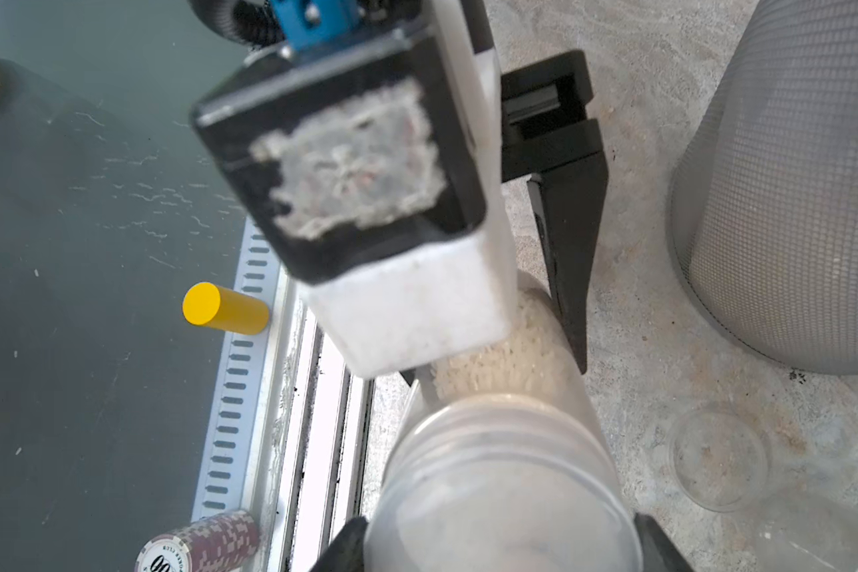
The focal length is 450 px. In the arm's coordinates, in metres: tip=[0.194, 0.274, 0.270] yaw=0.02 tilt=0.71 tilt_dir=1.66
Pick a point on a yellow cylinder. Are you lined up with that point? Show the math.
Yellow cylinder: pixel (225, 308)
Spot straight below the gripper: (513, 441)
Gap right in the image ≈ -0.214 m
Gap up in the image ≈ 0.089 m
Image right, in the arm's axes = (cos(yaw), sin(yaw)) = (cos(0.02), sin(0.02)) = (1.000, 0.020)
Image up, in the arm's axes = (-sin(yaw), cos(yaw)) = (-0.020, 1.000)
Move = gap right × image right + gap up × image up = -0.214 × (1.000, 0.020) + 0.089 × (-0.020, 1.000) = (-0.216, 0.085) m
Goal = tip + move = (0.194, 0.274) + (-0.216, 0.085) = (-0.022, 0.359) m
Distance to move = √((-0.216)² + 0.085²) = 0.232 m
Lined up (within 0.02 m)? 0.232 ≥ 0.02, so no
